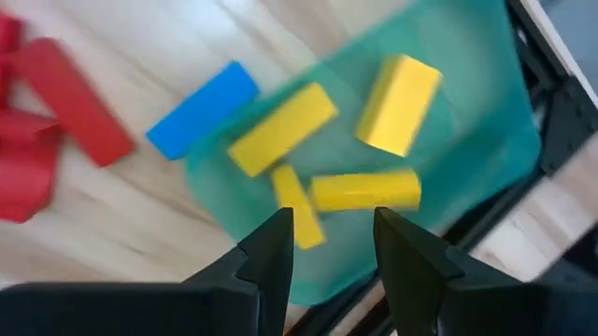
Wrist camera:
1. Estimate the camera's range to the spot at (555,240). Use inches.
The spot at (555,240) sits about 13 inches away.
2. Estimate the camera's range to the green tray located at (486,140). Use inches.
The green tray located at (486,140) sits about 9 inches away.
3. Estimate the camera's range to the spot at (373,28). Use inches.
The spot at (373,28) sits about 8 inches away.
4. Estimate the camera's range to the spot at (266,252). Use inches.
The spot at (266,252) sits about 3 inches away.
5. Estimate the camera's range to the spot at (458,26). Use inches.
The spot at (458,26) sits about 9 inches away.
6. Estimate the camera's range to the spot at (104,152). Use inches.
The spot at (104,152) sits about 7 inches away.
